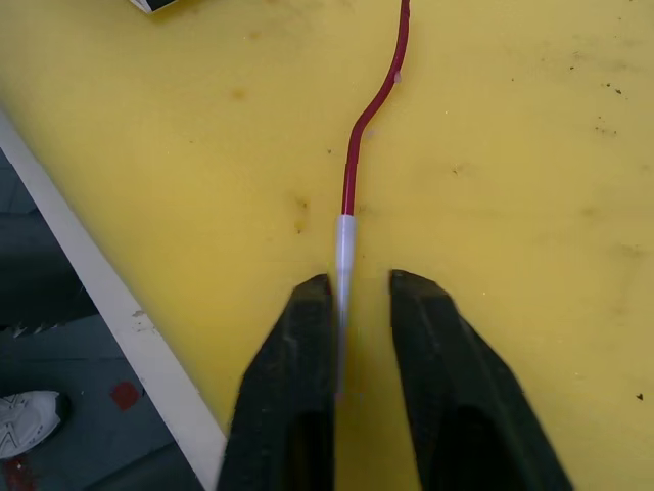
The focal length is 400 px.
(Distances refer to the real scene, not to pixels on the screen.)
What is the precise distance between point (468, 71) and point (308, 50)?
56mm

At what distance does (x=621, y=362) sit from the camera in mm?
98

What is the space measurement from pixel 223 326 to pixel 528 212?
9.1 centimetres

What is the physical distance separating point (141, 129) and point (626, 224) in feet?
0.49

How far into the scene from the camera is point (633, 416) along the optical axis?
9.3 centimetres

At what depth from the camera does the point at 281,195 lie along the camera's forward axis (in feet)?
0.38

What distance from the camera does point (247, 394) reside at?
65 millimetres

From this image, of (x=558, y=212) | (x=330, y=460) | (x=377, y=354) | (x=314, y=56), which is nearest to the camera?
(x=330, y=460)

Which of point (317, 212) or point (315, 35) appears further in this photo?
point (315, 35)

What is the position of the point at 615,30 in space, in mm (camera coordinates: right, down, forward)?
(108, -80, 149)

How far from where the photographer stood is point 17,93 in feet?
0.43

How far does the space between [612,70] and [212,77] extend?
5.54 inches

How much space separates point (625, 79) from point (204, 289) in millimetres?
157

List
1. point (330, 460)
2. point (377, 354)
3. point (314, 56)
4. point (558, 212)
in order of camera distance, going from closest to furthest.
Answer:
point (330, 460) < point (377, 354) < point (558, 212) < point (314, 56)

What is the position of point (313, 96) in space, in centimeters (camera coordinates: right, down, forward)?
(-0.5, -4.7, 13.0)

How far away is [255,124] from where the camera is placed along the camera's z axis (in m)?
0.13

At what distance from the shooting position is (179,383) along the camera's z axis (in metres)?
0.10

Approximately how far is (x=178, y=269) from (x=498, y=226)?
0.09 meters

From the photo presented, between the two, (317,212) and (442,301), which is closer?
(442,301)

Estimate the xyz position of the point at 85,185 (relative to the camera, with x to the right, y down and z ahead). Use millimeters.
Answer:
(-73, -17, 118)

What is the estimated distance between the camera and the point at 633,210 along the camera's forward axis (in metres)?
0.12

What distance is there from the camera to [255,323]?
100 millimetres

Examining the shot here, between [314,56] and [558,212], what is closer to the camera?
[558,212]
